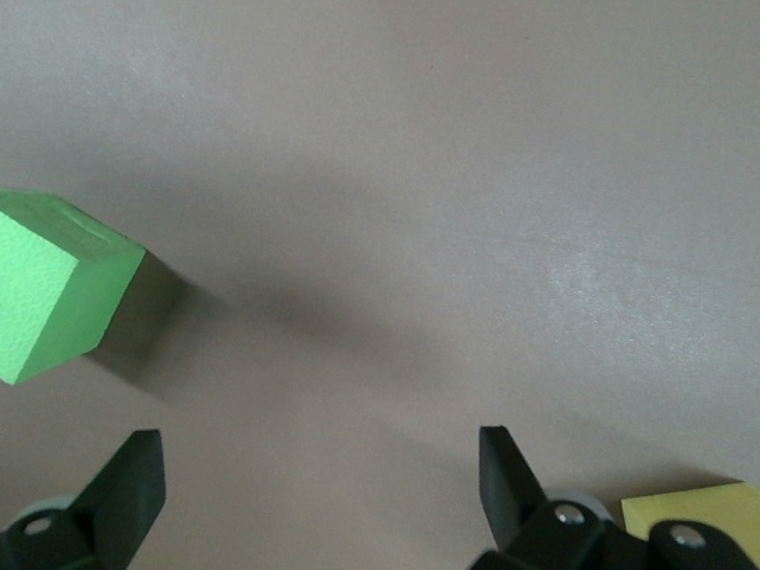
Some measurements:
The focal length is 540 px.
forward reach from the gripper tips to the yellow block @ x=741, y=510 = 6.4 cm
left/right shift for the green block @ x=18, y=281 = left by 12.7 cm
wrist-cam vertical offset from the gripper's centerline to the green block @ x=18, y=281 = up by 3.6 cm
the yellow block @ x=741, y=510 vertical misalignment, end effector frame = down by 6.9 cm
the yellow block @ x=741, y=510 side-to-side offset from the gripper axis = right by 18.2 cm
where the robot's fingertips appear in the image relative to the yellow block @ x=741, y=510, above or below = above
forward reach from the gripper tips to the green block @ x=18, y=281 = 6.0 cm
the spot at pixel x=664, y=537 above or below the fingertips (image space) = below
